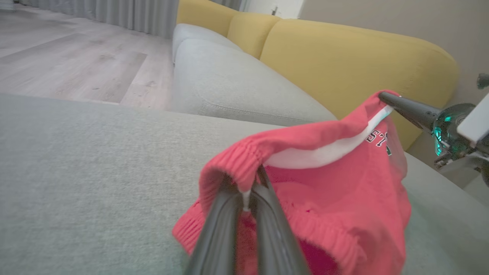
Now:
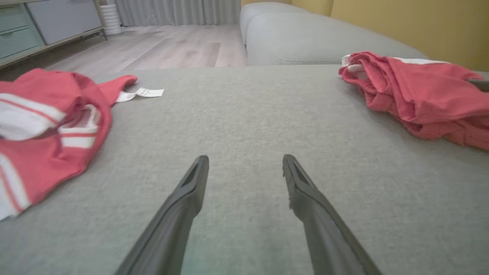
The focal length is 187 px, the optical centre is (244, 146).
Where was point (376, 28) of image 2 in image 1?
[296, 82]
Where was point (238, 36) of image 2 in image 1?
[169, 52]
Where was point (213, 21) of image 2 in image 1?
[143, 28]
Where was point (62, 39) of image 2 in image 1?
out of view
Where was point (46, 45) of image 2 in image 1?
out of view
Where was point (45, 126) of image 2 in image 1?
out of view
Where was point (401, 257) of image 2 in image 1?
out of view
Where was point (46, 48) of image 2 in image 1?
out of view
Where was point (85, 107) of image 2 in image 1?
out of view
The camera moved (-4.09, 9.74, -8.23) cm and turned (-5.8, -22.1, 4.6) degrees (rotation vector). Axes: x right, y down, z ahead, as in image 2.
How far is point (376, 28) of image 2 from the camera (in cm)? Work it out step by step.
Same point in image 1: (296, 82)
Lens distortion: small
With the camera's turn undone = (296, 82) rotated by (5.8, 22.1, -4.6) degrees = (385, 35)
Shift in x = 385 - 376 = 9 px, too small to triangulate
Depth by eye: about 88.7 cm
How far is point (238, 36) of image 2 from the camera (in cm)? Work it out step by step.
Same point in image 1: (169, 52)
Lens distortion: small
With the camera's turn undone = (169, 52) rotated by (5.8, 22.1, -4.6) degrees = (235, 39)
Shift in x = 235 - 238 = -3 px, too small to triangulate
Depth by eye: about 235.5 cm
